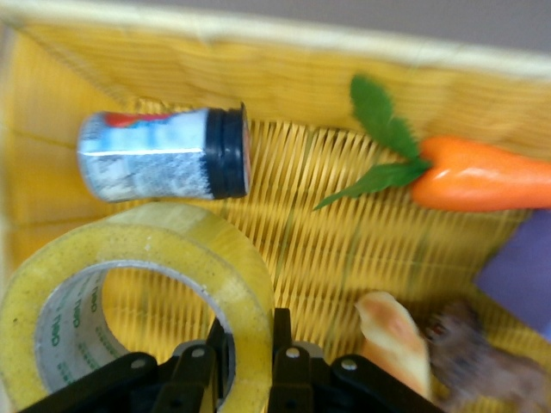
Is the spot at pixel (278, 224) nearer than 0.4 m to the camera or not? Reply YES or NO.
YES

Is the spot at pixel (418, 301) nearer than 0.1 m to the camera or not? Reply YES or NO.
NO

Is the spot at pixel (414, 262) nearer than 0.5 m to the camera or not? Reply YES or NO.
YES

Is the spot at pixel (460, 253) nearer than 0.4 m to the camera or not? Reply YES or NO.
YES

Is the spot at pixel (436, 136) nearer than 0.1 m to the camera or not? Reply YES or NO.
NO

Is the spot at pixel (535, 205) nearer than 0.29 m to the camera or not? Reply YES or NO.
YES

